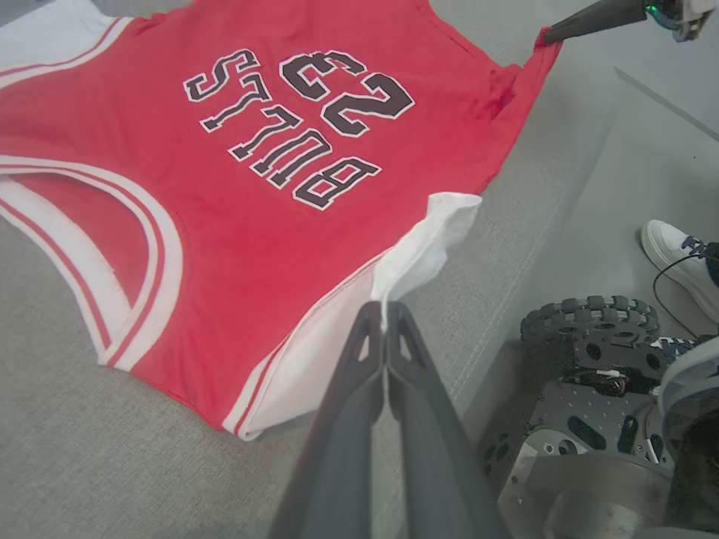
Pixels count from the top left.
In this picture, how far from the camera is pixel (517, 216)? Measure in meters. approximately 0.309m
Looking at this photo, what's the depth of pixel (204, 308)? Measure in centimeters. approximately 21.7cm
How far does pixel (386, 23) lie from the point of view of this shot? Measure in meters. approximately 0.379m
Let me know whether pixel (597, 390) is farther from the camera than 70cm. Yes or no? no
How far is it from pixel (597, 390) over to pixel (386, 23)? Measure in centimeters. approximately 52.8cm
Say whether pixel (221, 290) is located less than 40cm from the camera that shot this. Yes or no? yes
